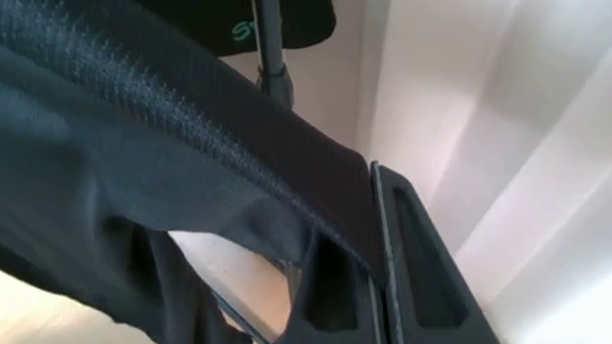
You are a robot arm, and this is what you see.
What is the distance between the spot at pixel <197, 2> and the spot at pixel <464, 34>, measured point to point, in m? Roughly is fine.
It comes to 0.35 m.
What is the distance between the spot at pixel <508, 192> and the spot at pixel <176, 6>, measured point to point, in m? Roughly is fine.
It comes to 0.53 m.
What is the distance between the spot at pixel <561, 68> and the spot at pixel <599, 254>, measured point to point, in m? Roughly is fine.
It comes to 0.28 m.
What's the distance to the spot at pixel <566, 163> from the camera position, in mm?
572 mm.
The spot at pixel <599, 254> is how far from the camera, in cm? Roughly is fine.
62 cm or so.
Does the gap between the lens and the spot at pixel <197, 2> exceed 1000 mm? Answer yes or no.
No.
